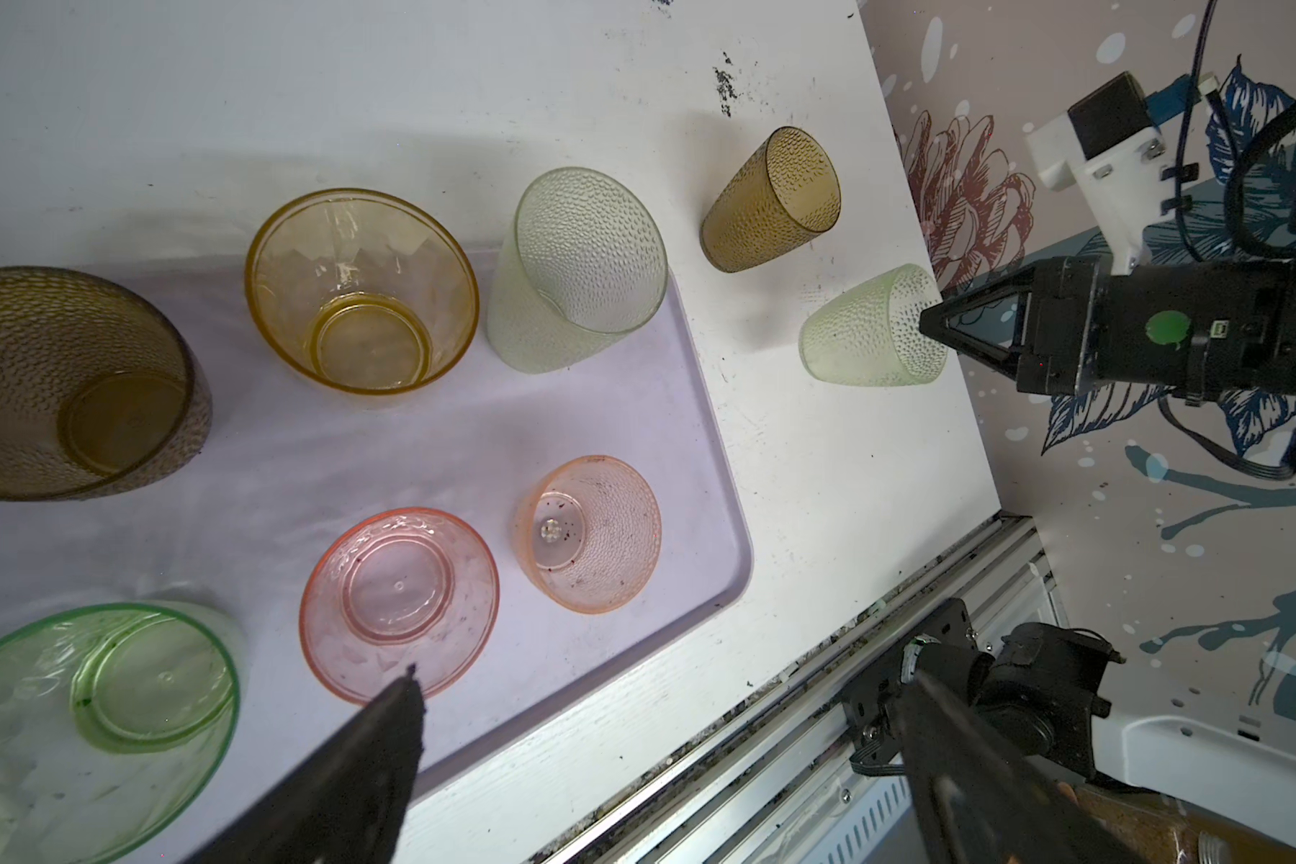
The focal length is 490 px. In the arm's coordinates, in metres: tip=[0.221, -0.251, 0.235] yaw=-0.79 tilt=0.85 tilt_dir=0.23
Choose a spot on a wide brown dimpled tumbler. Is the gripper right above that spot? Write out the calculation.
Wide brown dimpled tumbler: pixel (84, 383)
Where the gripper would land: (483, 612)
Offset right in the image ≈ -0.162 m
Offset up in the image ≈ 0.092 m
Image right, in the arm's axes = (cos(yaw), sin(yaw)) = (cos(-0.79), sin(-0.79)) = (0.704, -0.710)
Image up, in the arm's axes = (-sin(yaw), cos(yaw)) = (0.710, 0.704)
Move = offset right × image right + offset up × image up = -0.162 × (0.704, -0.710) + 0.092 × (0.710, 0.704) = (-0.049, 0.180) m
Target = tip + move = (0.221, -0.251) + (-0.049, 0.180) = (0.172, -0.071) m
Distance to move = √((-0.049)² + 0.180²) = 0.187 m
Lined up (within 0.02 m)? 0.187 ≥ 0.02, so no
